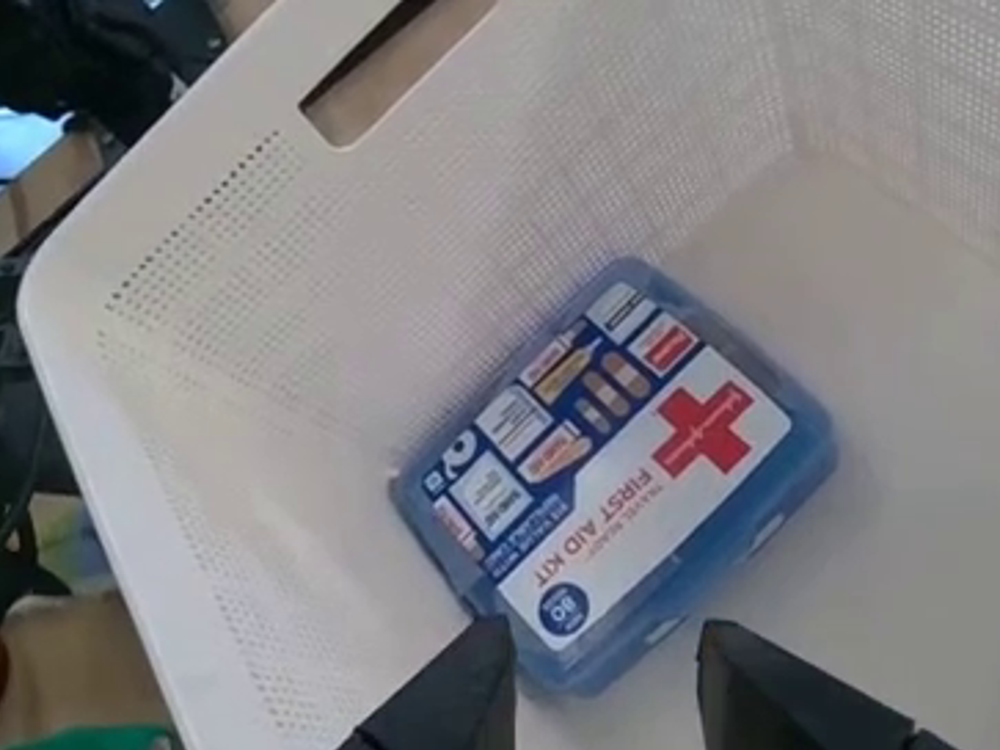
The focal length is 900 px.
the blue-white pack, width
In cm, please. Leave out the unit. 15.4
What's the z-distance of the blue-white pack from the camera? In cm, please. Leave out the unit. 35.8
